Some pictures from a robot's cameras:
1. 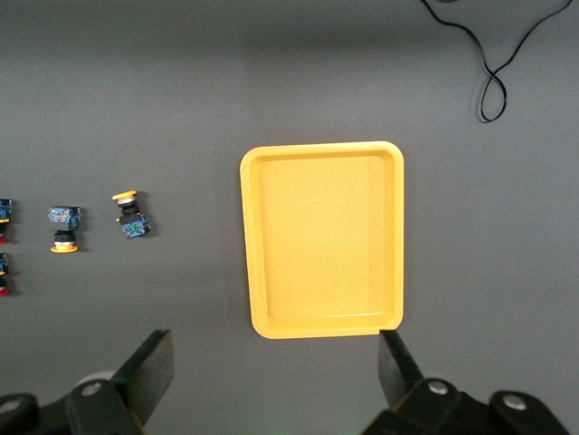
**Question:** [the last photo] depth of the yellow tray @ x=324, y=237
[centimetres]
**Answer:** around 61.4 cm

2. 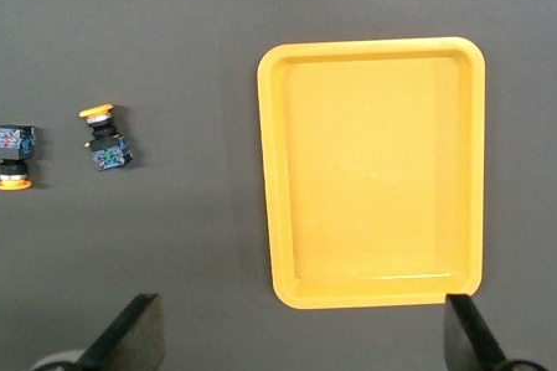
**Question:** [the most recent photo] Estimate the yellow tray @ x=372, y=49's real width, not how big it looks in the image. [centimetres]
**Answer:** around 26.6 cm

